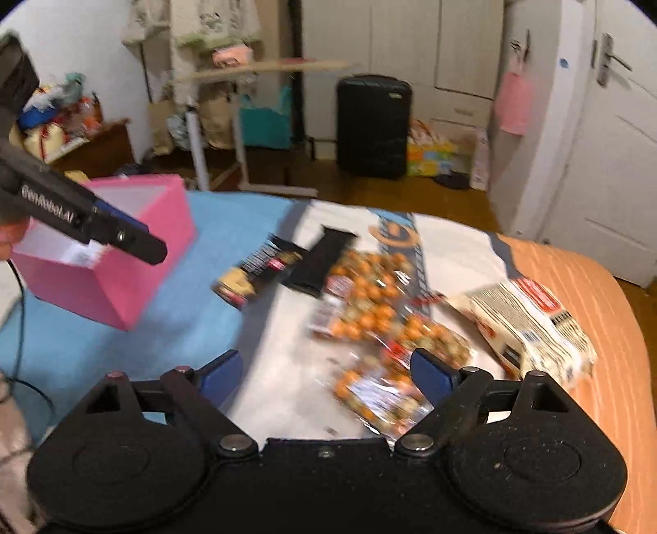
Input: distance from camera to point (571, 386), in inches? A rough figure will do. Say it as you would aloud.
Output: Nine inches
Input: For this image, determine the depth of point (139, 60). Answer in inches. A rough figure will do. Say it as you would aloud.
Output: Forty-six inches
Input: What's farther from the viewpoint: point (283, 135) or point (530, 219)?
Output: Point (283, 135)
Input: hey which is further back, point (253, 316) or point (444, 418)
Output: Point (253, 316)
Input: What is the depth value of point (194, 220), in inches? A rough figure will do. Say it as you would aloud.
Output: Nineteen inches
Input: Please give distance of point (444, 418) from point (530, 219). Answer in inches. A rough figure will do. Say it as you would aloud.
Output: Fifty-one inches
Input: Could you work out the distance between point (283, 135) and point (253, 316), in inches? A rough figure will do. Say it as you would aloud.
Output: Fifty-two inches
